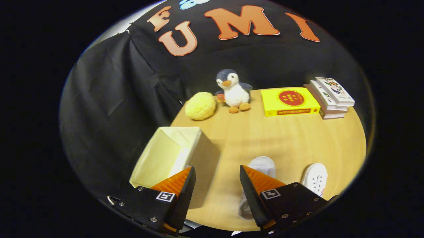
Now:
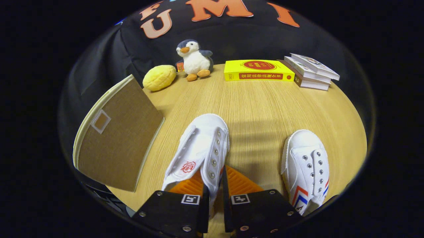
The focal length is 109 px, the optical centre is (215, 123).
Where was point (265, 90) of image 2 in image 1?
[297, 127]
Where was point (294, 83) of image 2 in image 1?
[319, 115]
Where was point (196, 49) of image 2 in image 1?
[237, 82]
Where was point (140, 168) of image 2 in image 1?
[208, 193]
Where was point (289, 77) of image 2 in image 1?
[315, 110]
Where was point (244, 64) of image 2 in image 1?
[279, 97]
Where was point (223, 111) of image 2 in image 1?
[268, 149]
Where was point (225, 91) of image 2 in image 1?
[267, 129]
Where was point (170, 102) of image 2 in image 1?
[221, 137]
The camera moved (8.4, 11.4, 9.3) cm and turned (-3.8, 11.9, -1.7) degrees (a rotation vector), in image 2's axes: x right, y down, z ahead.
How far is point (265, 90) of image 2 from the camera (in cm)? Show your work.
Same point in image 1: (297, 127)
Lens distortion: too large to triangulate
Estimated depth ≈ 28.4 cm
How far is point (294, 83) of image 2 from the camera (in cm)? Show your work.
Same point in image 1: (319, 115)
Lens distortion: too large to triangulate
Estimated depth ≈ 28.7 cm
